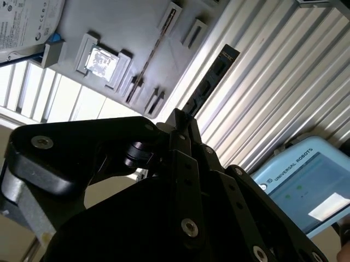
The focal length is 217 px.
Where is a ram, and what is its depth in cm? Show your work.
Position in the image: (210, 82)
Opposite edges: (188, 114), (232, 48)
Size in the image = sqrt((232 - 188)^2 + (114 - 48)^2) = 79 px
Real size ≈ 5.1 cm
Distance = focal length * real size / size in the image = 217 * 5.1 / 79 = 14.0 cm
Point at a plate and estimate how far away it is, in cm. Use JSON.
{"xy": [110, 22], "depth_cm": 27.5}
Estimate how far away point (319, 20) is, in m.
0.282
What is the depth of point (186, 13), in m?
0.271
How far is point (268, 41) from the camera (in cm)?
29.4
